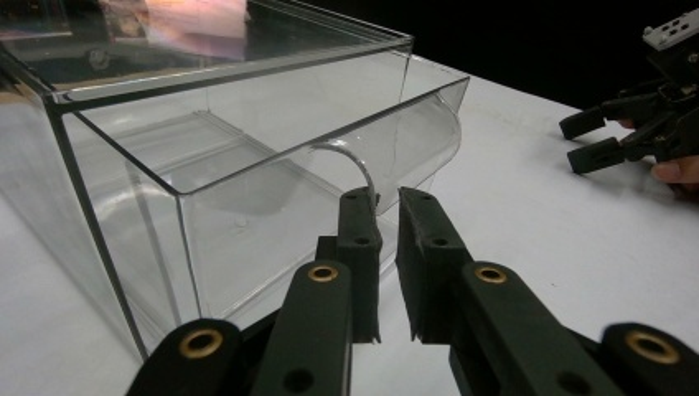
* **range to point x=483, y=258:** 22.5 centimeters.
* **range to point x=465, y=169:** 31.5 centimeters.
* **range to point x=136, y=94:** 7.7 centimeters.
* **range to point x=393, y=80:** 18.9 centimeters.
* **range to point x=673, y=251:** 26.1 centimeters.
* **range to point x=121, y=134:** 27.4 centimeters.
